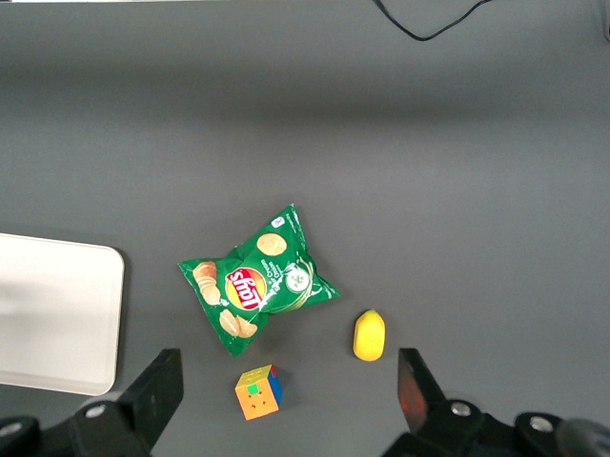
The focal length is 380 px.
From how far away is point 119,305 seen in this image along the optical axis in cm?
62.0

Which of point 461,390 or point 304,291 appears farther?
point 461,390

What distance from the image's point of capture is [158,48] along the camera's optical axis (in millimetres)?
586

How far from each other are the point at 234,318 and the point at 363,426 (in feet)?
0.94

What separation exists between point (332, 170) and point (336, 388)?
357mm

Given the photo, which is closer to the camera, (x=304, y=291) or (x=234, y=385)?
(x=304, y=291)

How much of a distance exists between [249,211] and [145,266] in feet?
0.63

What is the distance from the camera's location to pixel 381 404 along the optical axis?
2.058ft

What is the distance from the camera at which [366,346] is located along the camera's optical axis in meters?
0.58

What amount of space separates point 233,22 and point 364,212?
35.5 centimetres

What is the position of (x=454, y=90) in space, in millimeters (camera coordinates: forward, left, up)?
(585, -221, 208)

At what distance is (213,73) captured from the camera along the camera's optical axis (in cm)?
58.8

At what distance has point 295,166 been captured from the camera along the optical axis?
1.962 feet

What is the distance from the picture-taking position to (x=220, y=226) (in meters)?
0.61

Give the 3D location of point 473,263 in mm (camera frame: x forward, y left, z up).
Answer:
(606, -259, -60)

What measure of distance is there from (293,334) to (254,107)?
0.37m

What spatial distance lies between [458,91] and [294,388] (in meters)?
0.54

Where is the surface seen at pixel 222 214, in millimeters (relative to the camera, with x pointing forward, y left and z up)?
(607, 142, 18)

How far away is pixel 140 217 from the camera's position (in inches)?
24.00

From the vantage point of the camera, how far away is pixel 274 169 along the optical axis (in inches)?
23.59
